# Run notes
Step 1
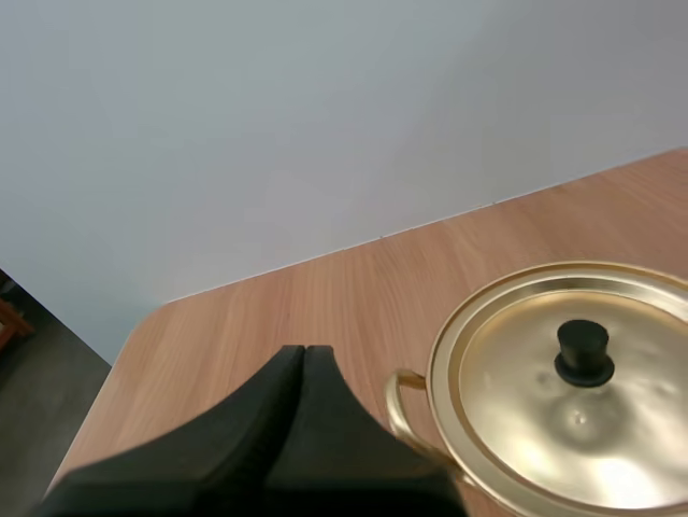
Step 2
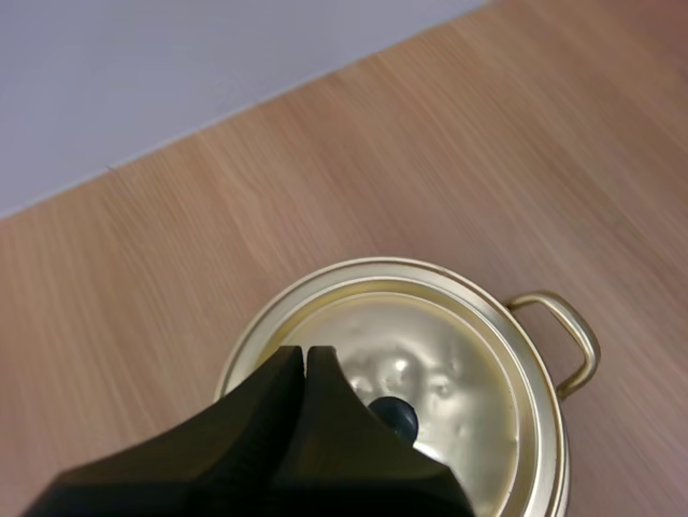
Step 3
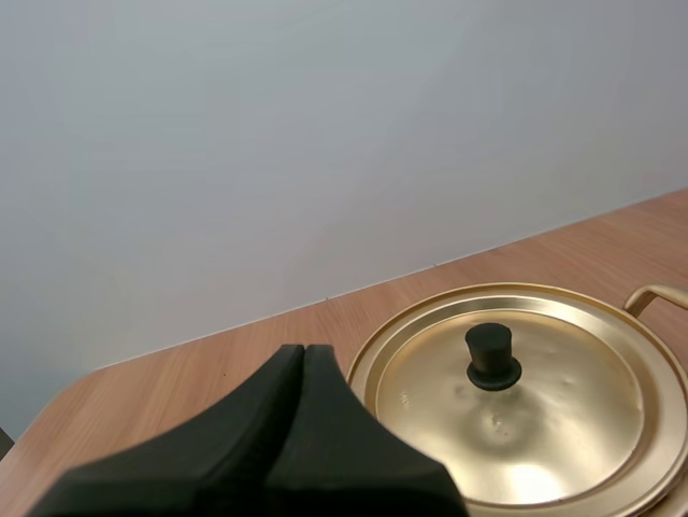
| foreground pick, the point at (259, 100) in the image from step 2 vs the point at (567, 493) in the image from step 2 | the point at (567, 493) in the image from step 2 |
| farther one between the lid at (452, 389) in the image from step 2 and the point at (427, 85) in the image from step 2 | the point at (427, 85) in the image from step 2 |
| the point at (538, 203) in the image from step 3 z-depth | 50.3 centimetres |
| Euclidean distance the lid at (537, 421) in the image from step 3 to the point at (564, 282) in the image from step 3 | 26.3 centimetres |
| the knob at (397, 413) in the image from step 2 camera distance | 19.4 centimetres |
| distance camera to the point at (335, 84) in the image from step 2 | 38.4 centimetres |
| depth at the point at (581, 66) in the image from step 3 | 44.8 centimetres |
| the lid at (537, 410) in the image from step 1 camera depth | 20.5 centimetres |
